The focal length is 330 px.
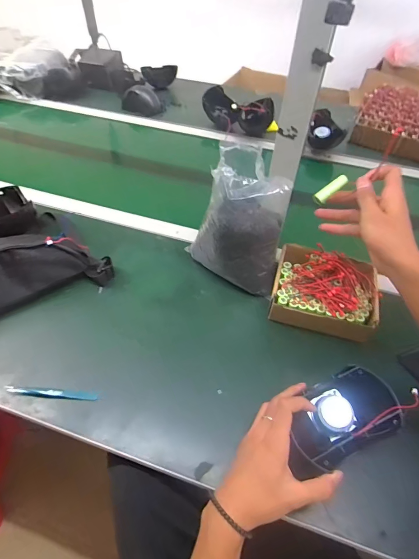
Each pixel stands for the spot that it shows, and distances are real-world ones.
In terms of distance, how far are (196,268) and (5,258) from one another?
32.2cm

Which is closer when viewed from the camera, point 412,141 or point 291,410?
point 291,410

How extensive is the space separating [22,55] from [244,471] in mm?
1400

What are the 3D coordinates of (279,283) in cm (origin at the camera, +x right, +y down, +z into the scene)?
(11.5, 0.6, 54.3)

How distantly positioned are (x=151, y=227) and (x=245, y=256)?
249 millimetres

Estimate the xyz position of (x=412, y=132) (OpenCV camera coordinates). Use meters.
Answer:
(0.571, -0.415, 0.932)

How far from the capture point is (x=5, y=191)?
66.8 cm

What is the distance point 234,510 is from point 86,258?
17.64 inches

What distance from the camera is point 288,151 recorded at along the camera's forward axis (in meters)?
0.48

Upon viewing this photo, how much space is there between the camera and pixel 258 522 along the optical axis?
34.2cm

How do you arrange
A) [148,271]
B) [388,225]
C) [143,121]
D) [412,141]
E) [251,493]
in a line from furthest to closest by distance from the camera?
[143,121] → [412,141] → [148,271] → [388,225] → [251,493]

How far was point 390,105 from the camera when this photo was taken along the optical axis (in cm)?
104.8

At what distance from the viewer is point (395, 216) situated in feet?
1.34

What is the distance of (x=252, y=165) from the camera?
1.736ft

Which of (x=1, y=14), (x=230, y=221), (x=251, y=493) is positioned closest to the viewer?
(x=251, y=493)

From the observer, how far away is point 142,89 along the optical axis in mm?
1041

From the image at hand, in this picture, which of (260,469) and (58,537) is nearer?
(260,469)

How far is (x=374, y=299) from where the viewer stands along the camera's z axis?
0.52 m

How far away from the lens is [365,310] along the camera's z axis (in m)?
0.52

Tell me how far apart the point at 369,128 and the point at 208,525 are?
3.263ft

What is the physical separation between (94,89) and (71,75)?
8.0 cm

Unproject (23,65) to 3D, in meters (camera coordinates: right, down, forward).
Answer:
(-0.613, -0.705, 1.091)

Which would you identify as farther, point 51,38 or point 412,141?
point 51,38
